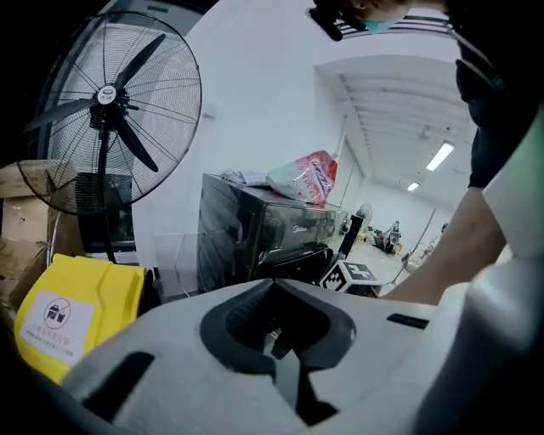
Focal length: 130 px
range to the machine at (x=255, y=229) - 22 centimeters
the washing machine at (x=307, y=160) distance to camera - can't see any washing machine
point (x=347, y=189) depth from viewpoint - 350 centimeters
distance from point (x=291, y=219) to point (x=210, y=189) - 35 centimeters
